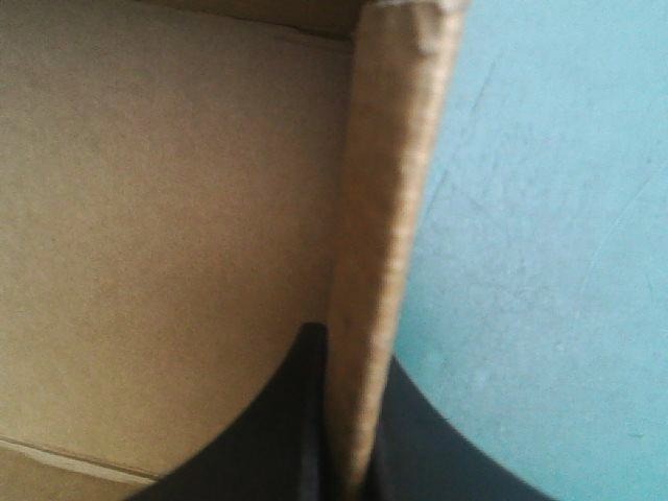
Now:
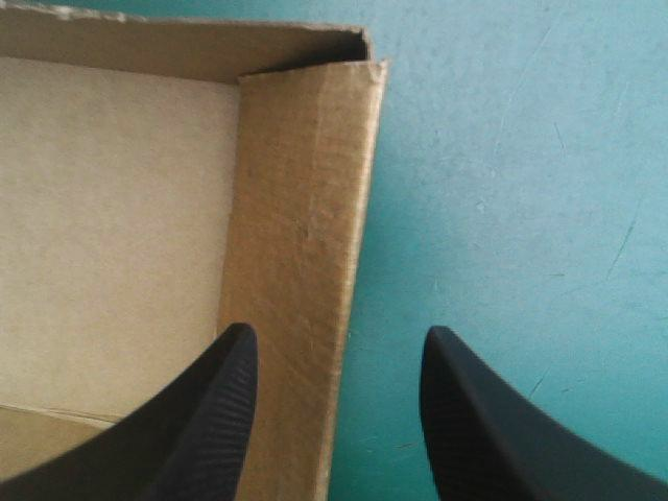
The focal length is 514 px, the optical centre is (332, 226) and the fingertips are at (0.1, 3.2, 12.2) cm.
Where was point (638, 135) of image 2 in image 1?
out of view
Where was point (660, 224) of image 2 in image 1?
out of view
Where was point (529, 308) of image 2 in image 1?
[601, 468]
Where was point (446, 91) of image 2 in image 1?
[538, 221]
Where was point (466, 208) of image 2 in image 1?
[545, 345]
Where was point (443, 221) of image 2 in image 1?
[518, 355]
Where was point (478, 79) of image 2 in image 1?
[572, 215]
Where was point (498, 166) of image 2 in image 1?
[583, 307]
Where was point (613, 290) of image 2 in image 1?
out of view
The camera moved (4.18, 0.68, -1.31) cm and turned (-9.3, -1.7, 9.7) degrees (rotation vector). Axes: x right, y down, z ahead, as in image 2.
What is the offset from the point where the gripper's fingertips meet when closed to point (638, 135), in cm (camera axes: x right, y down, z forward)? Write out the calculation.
Same point in image 1: out of view, so can't triangulate
Depth by eye ≈ 23.4 cm
Right of the camera ≈ 13.7 cm
Down from the camera ≈ -4.1 cm
From the fingertips = (right, down, depth) - fingertips = (13.7, -4.1, 23.4) - (0.1, 3.2, 12.2) = (13.6, -7.3, 11.2) cm
Between the fingers? no
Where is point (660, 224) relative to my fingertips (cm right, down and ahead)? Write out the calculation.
Same point in image 1: out of view, so can't triangulate
Depth by eye ≈ 23.7 cm
Right of the camera ≈ 14.9 cm
Down from the camera ≈ -0.1 cm
From the fingertips = (right, down, depth) - fingertips = (14.9, -0.1, 23.7) - (0.1, 3.2, 12.2) = (14.8, -3.3, 11.5) cm
Between the fingers? no
